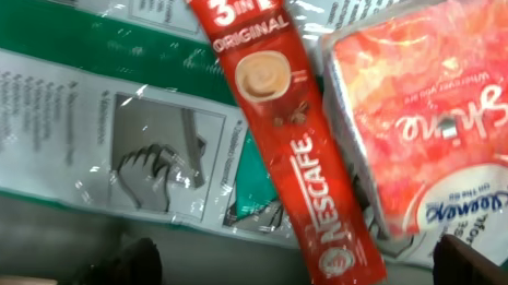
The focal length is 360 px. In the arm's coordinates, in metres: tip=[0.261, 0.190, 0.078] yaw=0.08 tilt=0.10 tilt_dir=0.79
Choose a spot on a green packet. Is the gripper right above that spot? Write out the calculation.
Green packet: at (91, 98)
Where the gripper would land: (289, 184)
Error right in the picture ≈ -0.070 m
Error up in the picture ≈ 0.030 m
Picture right, in the arm's axes = (cos(yaw), sin(yaw)) = (cos(0.08), sin(0.08)) = (0.997, 0.080)
Picture up, in the arm's axes = (-sin(yaw), cos(yaw)) = (-0.080, 0.997)
Move = error right · picture right + error up · picture up = -0.070 · (0.997, 0.080) + 0.030 · (-0.080, 0.997) = (-0.072, 0.024) m
Goal = tip + move = (0.261, 0.190) + (-0.072, 0.024) = (0.189, 0.214) m
Distance to move = √((-0.072)² + 0.024²) = 0.076 m
Lined up (within 0.02 m)? 0.076 ≥ 0.02, so no
